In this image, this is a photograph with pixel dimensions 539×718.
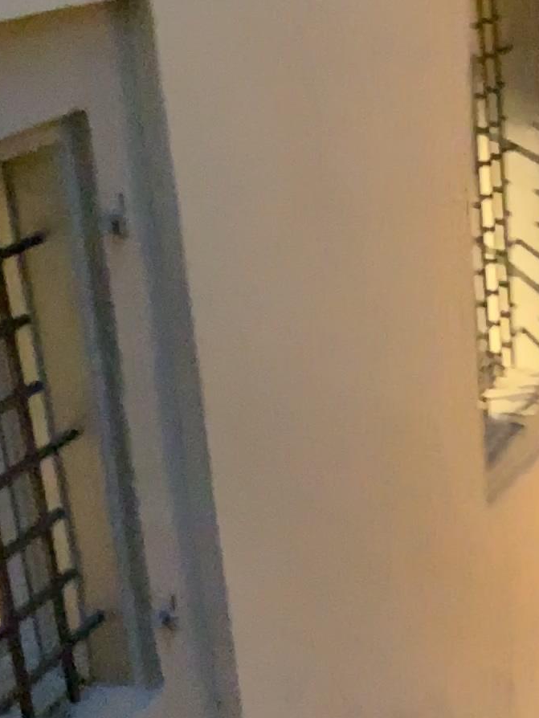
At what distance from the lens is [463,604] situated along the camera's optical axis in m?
3.64

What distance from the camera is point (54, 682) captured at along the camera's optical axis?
2.13 metres

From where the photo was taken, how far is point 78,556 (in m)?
2.11

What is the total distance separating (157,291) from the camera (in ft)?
6.87

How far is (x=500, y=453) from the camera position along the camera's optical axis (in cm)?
408

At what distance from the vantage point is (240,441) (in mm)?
2351

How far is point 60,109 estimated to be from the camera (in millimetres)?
1833

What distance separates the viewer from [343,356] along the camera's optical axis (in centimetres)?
274

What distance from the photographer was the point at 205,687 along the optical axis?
7.69 ft

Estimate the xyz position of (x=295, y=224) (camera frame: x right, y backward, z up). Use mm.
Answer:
(49, -2477, 260)

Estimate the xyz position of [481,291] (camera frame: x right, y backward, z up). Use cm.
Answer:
(67, -414, 22)
